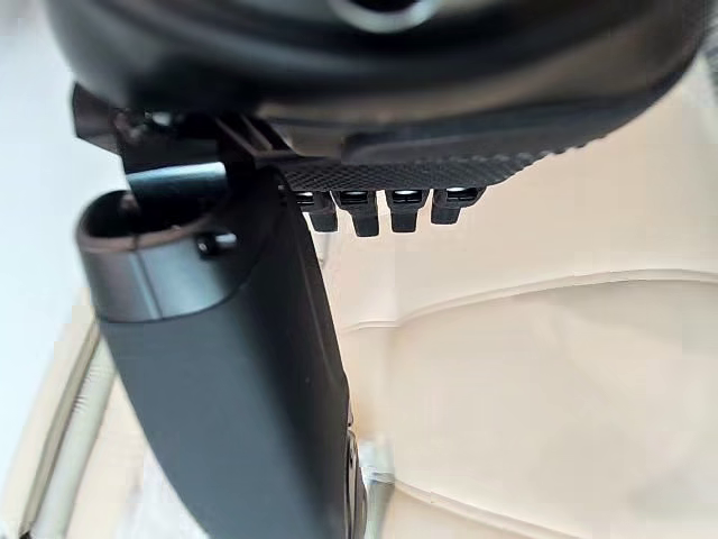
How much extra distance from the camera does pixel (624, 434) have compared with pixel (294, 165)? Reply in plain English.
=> Roughly 6.0 inches.
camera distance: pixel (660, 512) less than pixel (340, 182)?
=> No
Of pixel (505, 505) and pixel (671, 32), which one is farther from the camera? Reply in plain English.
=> Pixel (505, 505), by depth.
